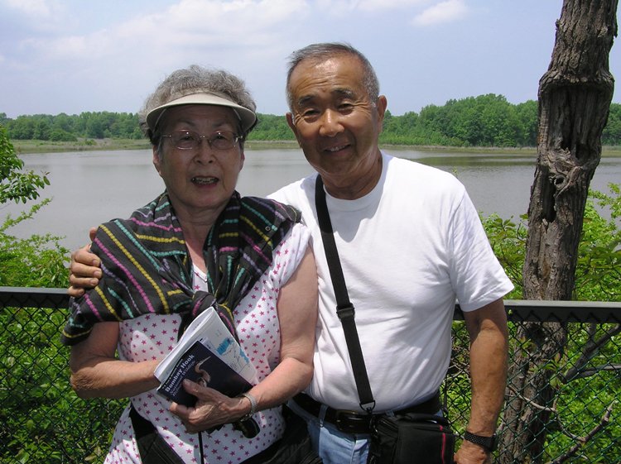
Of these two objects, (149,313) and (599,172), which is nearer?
(149,313)

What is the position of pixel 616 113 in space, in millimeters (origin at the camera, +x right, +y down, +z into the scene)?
(16330, -6320, 30359)

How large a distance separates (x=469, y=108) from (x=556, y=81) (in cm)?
4571

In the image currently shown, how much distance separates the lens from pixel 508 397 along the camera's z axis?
3.27 metres

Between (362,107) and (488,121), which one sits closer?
(362,107)

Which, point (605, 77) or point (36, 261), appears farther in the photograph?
point (36, 261)

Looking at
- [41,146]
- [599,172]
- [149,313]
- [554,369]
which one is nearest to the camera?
[149,313]

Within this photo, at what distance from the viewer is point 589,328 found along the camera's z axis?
333cm

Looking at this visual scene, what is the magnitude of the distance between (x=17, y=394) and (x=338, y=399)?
2.17 meters

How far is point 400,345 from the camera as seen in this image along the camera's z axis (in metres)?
2.13

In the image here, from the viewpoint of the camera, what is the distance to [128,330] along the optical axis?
1.98 meters

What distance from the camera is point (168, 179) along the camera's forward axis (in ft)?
6.94

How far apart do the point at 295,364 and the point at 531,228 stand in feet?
6.08

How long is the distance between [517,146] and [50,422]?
130 ft

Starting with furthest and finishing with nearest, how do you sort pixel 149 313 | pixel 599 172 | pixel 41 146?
pixel 41 146 → pixel 599 172 → pixel 149 313

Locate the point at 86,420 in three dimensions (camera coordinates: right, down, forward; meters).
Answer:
(-1.33, 1.12, 3.37)

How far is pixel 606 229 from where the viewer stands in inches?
206

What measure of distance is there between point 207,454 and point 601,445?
2.64 metres

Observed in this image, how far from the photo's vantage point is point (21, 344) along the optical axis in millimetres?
3436

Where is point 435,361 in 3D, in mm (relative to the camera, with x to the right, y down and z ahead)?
(484, 499, 2195)

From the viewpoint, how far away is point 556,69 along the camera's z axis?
9.99 feet

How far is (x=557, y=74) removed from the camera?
304 centimetres

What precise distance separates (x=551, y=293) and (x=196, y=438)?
7.14ft
